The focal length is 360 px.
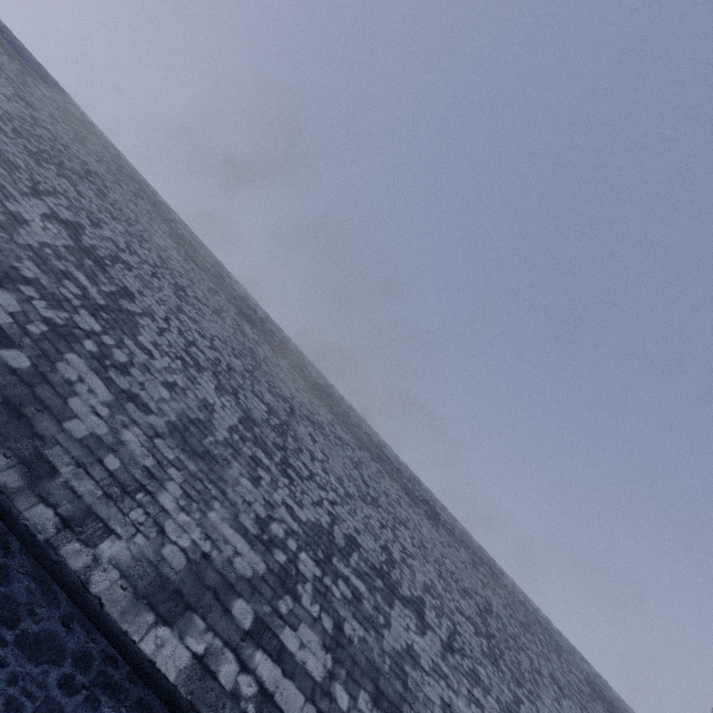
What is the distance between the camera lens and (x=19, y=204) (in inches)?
269

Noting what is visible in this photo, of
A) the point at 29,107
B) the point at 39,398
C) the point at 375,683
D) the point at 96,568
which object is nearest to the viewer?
the point at 96,568

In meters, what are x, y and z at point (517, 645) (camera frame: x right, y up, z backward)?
(4.30, -7.72, -9.52)

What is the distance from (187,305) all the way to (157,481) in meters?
5.36

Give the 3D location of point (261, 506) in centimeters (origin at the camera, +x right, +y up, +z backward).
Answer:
(-165, -260, -618)

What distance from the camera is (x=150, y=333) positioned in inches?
284

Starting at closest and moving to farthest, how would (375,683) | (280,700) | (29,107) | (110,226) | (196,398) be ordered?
(280,700)
(375,683)
(196,398)
(110,226)
(29,107)

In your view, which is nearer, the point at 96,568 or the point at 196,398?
the point at 96,568

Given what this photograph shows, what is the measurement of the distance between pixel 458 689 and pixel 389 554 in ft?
8.23

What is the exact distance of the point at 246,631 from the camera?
177 inches

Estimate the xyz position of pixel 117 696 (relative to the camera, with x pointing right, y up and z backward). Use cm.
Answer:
(-239, -340, -356)

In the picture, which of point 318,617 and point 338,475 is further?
point 338,475

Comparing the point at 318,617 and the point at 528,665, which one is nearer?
the point at 318,617

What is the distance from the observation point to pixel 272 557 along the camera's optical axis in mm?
5574

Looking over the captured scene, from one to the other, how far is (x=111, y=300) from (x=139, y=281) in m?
1.39

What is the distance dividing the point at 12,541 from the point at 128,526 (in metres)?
1.02

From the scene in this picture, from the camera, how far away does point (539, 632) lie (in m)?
11.2

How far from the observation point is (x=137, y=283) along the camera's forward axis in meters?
8.09

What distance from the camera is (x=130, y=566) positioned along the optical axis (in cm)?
403

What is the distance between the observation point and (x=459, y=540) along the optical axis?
1170cm

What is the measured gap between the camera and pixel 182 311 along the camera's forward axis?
8750mm

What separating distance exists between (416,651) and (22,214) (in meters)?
10.9

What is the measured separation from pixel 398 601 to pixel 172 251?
10862 millimetres
